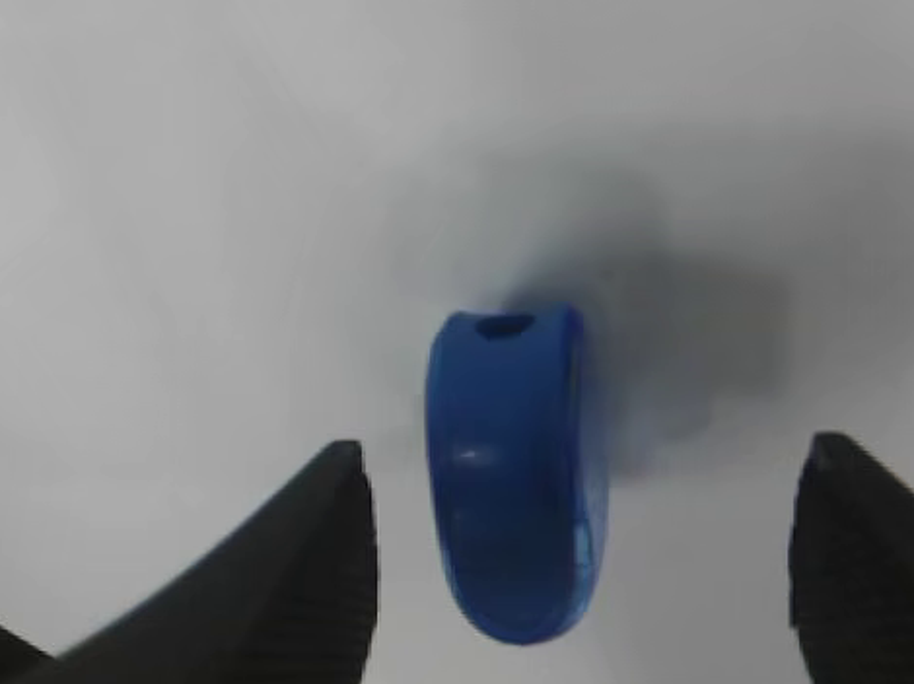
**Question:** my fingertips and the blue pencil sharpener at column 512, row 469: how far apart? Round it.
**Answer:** 1 centimetre

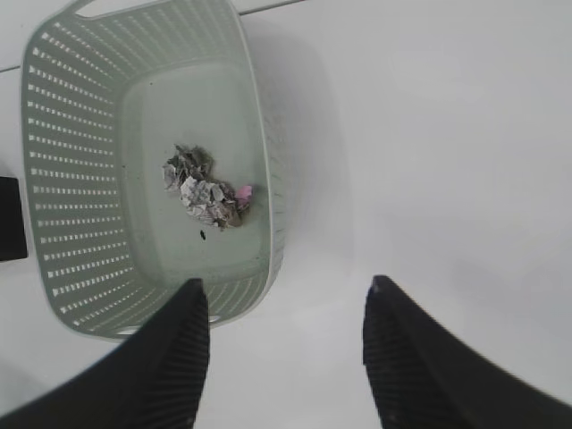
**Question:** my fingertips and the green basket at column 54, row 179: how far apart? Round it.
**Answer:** 25 centimetres

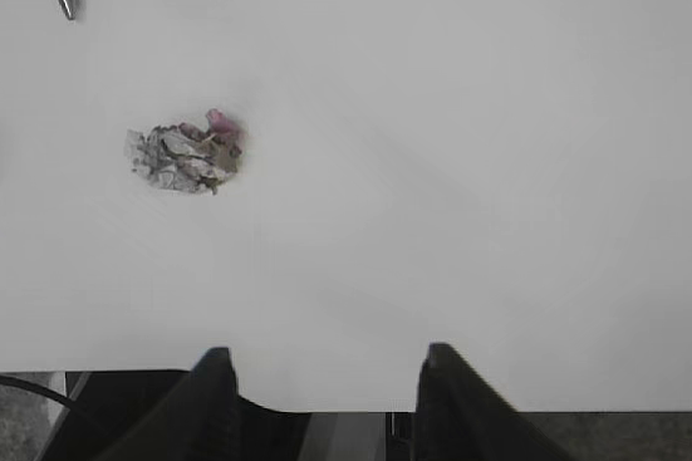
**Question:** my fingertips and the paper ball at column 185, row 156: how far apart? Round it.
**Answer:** 20 centimetres

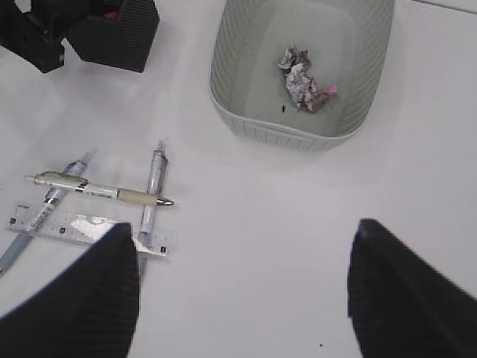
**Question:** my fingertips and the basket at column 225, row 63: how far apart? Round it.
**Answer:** 38 centimetres

